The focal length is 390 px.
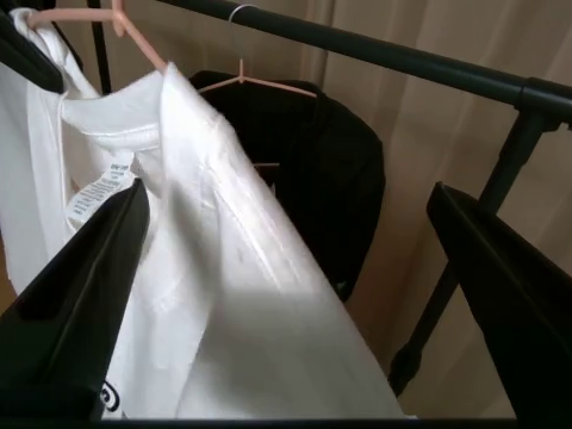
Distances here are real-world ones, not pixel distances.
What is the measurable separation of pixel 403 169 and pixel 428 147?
0.240 feet

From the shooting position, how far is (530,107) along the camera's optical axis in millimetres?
305

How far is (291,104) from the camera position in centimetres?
59.7

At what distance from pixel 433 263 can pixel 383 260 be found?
11.6 cm

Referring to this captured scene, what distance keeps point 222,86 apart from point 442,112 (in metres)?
0.385

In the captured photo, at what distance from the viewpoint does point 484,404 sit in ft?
3.434

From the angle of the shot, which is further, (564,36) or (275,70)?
(275,70)

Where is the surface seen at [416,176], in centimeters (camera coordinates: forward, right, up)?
(79.0, 26.1, 7.5)

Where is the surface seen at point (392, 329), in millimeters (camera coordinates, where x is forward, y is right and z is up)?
(1059, 288, -312)

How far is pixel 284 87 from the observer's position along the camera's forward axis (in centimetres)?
58.1

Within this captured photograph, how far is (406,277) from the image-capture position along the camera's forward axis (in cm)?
94.6

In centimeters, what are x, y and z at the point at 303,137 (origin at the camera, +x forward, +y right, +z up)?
(62.7, 2.8, 12.4)

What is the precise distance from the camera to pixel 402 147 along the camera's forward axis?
765 mm

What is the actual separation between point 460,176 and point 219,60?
1.874 ft

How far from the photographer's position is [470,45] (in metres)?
0.600

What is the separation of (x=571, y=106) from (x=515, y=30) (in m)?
0.346

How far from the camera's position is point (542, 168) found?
2.186 ft

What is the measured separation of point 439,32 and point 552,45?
15.2 cm

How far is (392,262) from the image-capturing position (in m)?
0.946
